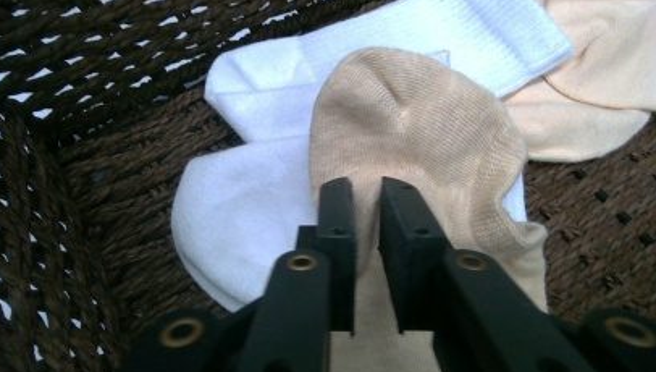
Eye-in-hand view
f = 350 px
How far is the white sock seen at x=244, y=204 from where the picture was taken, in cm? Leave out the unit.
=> 13.0
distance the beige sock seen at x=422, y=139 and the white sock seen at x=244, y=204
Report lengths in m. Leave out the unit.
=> 0.068
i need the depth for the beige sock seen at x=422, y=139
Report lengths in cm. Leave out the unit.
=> 9.9
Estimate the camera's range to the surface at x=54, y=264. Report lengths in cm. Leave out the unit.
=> 11.1
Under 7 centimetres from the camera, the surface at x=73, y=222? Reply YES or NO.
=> NO
